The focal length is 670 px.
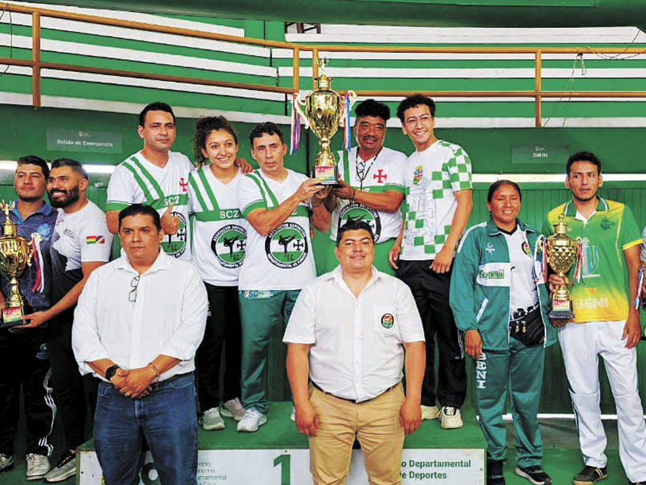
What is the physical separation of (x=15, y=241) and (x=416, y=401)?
2617mm

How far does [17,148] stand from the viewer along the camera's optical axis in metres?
5.45

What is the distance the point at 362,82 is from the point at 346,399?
15.5 ft

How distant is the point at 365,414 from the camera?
3.50m

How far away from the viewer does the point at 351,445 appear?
357 cm

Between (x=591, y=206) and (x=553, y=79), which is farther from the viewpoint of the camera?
(x=553, y=79)

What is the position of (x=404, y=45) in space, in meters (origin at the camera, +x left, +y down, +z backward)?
(-0.96, -2.32, -7.85)

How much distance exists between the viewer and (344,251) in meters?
3.53

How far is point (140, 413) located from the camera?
11.4ft

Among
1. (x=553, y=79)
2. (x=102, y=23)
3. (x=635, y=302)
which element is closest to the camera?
(x=635, y=302)

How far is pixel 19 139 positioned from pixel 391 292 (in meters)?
3.52

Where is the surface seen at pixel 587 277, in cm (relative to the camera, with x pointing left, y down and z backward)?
(-168, 22, -416)

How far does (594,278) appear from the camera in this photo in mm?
4142

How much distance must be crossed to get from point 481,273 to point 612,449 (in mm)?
2166

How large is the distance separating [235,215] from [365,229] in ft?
3.73

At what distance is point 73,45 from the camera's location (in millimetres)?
6640

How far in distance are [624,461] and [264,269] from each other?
100 inches

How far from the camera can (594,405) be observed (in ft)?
13.5

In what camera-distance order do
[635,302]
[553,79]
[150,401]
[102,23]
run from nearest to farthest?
[150,401] < [635,302] < [102,23] < [553,79]

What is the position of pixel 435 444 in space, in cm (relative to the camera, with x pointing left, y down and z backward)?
(-65, 117, -384)

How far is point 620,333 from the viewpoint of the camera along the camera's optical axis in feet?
13.4

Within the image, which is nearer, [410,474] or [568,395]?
[410,474]

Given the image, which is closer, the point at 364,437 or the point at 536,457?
the point at 364,437
